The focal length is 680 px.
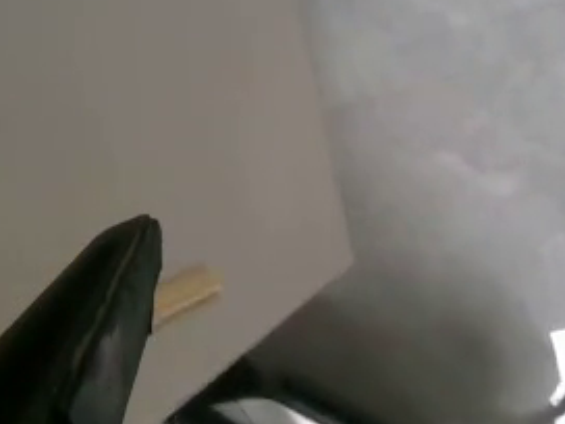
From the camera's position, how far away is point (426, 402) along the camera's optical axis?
73.6 centimetres

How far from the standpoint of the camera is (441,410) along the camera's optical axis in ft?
2.404

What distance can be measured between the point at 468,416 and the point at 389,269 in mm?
190

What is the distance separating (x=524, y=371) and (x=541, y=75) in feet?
1.029

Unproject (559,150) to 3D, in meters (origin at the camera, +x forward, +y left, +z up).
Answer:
(0.673, -0.285, 0.064)

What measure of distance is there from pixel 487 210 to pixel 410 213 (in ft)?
0.265

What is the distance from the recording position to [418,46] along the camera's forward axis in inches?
27.82

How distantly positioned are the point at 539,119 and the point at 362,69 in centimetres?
19.1

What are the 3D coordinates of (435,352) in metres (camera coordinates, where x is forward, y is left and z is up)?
(0.726, -0.169, -0.154)

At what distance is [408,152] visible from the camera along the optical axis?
2.336 ft

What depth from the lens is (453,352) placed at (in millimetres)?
720

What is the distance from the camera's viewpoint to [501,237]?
2.278ft

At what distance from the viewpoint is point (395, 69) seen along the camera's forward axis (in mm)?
713

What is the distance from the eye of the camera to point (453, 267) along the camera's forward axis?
70.7 cm

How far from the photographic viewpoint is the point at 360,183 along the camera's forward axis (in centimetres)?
72.6

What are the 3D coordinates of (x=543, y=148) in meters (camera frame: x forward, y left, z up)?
(0.677, -0.269, 0.066)
